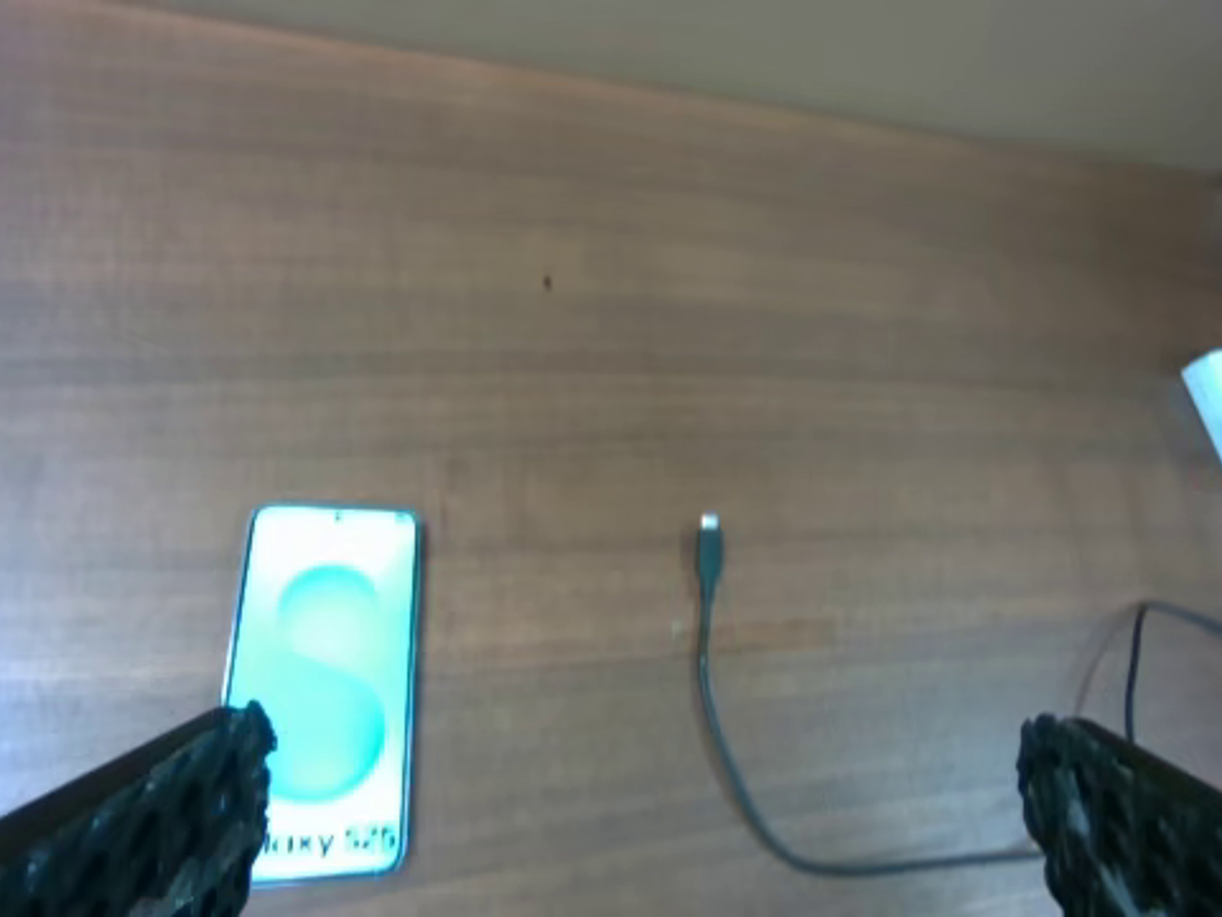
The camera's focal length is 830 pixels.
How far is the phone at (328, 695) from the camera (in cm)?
30.9
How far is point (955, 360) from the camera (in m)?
0.535
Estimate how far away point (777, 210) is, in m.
0.543
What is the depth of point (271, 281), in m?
0.405
